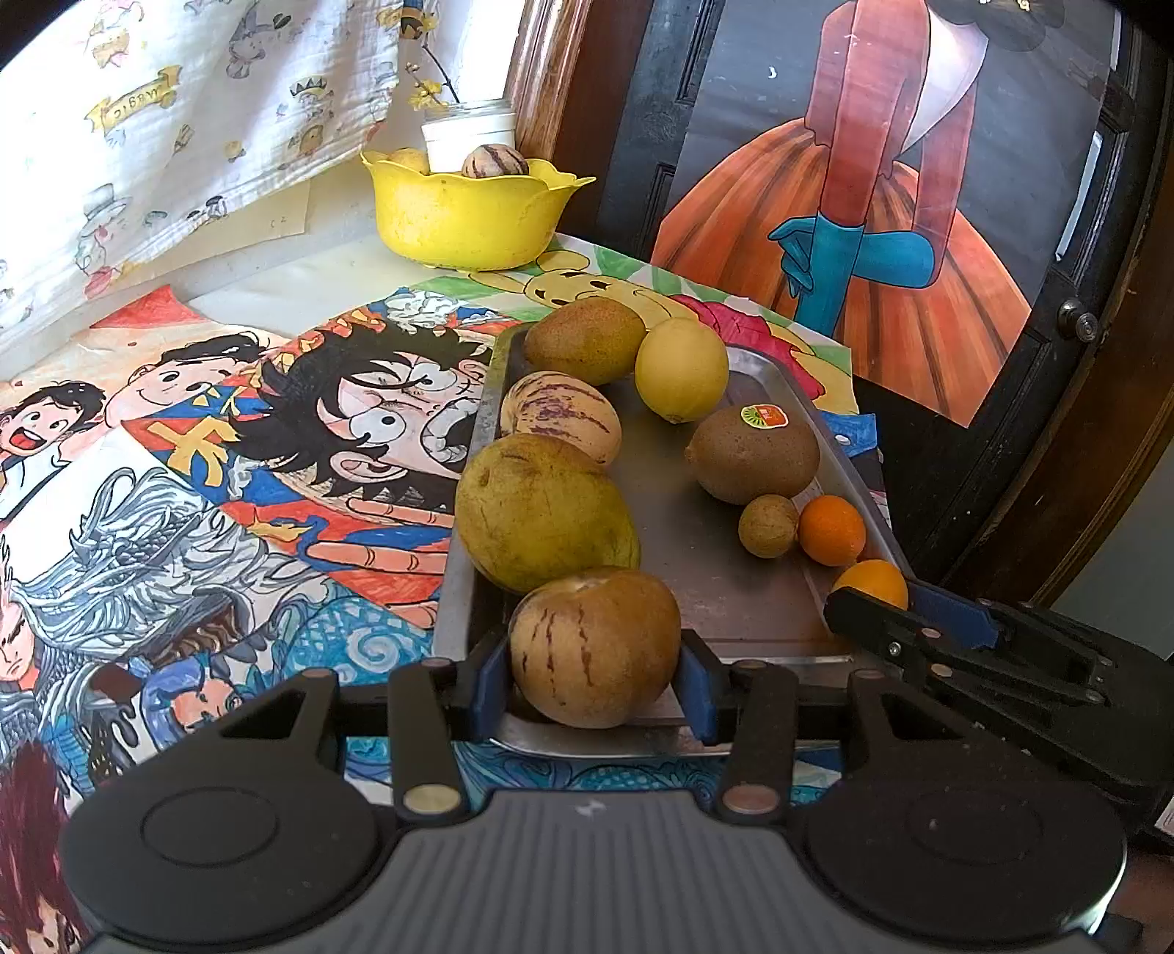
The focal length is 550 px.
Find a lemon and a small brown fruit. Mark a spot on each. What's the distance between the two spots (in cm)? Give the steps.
Lemon: at (681, 371), depth ≈ 28.5 cm
Small brown fruit: at (769, 527), depth ≈ 22.5 cm
Difference in the image plane ≈ 8.6 cm
Depth difference = 28.5 − 22.5 = 6.0 cm
Distance = √(difference in the image plane² + depth difference²) = √(8.6² + 6.0²) = 10.5 cm
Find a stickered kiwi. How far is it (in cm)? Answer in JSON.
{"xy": [756, 456], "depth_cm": 23.3}
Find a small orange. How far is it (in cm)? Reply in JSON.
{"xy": [831, 530], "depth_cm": 22.8}
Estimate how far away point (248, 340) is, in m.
0.295
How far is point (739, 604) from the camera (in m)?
0.217
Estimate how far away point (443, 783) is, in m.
0.063
